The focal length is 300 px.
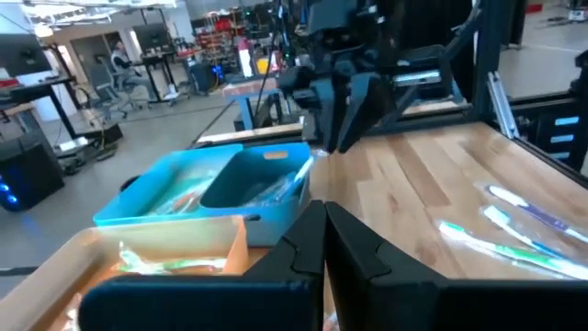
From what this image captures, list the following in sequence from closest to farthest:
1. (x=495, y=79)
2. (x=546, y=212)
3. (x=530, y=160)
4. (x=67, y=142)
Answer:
(x=546, y=212)
(x=530, y=160)
(x=495, y=79)
(x=67, y=142)

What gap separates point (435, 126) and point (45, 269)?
762 millimetres

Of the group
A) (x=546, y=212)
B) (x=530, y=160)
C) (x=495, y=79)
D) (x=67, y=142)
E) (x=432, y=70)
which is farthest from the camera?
(x=67, y=142)

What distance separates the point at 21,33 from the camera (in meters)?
3.211

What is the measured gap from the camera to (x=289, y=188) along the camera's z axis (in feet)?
1.616

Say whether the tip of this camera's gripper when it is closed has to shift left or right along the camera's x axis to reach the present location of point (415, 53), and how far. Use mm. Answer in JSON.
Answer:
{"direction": "right", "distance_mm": 98}

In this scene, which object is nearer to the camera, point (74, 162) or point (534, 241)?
point (534, 241)

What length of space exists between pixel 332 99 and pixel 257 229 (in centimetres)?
20.2

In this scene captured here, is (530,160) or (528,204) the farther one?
(530,160)

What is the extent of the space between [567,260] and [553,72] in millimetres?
4011

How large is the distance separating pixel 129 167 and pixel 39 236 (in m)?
1.158

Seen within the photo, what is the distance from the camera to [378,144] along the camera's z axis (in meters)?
0.676

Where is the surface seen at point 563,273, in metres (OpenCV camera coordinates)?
(0.274, 0.108, 0.302)

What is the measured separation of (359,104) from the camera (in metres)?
0.286

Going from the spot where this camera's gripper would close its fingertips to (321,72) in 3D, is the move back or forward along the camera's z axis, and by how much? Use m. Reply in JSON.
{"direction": "forward", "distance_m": 0.205}

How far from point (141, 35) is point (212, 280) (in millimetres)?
5925

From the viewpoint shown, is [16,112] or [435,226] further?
[16,112]

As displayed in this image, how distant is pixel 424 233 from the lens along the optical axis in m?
0.397

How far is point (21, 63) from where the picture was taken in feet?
10.460

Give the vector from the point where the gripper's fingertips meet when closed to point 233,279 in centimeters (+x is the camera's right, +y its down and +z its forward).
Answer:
(-1.8, -0.5, -7.4)

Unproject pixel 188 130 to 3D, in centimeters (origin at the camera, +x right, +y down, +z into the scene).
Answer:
(-147.7, -52.2, 409.9)

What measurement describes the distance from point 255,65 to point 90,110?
4446 mm

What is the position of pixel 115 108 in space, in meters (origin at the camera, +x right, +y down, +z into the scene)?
(-3.297, -1.093, 5.389)

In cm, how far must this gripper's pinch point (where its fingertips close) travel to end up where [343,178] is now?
46.4

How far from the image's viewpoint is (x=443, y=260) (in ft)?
1.155

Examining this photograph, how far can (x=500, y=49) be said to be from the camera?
2.008ft

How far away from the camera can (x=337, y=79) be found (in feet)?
1.011
